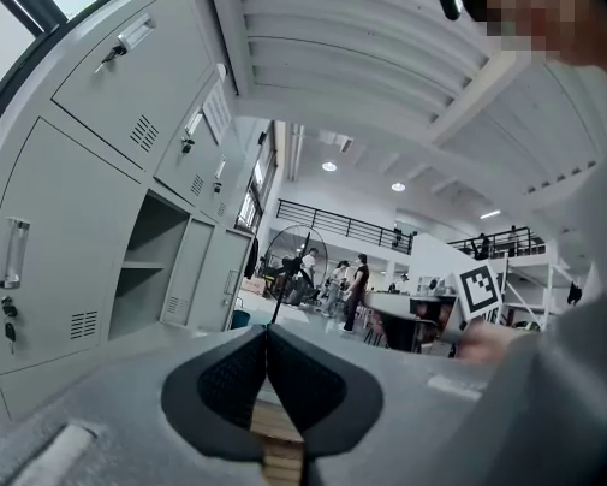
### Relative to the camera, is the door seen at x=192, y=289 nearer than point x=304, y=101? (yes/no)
yes

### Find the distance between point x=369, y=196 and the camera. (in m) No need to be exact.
About 6.56 meters.

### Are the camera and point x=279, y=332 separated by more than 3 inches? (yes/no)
yes

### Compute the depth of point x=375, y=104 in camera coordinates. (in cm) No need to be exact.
Looks like 141 centimeters.

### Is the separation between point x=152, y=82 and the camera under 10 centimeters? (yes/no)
no

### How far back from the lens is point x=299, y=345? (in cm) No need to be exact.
The depth is 8 centimeters.

